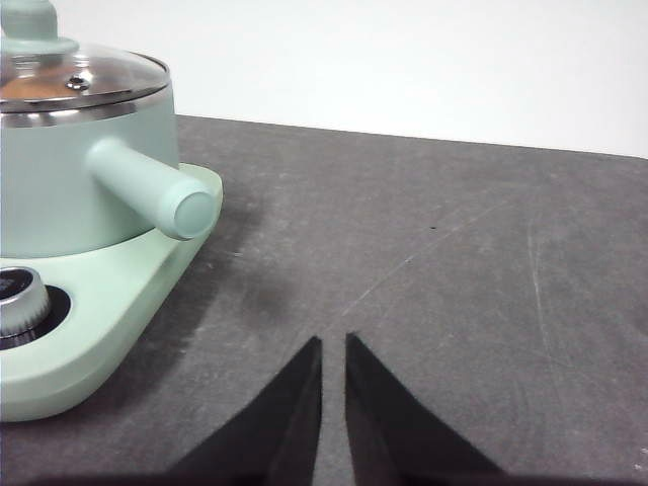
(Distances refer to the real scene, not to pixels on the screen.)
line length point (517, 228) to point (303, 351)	413 mm
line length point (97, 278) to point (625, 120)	717 mm
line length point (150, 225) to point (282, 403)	253 mm
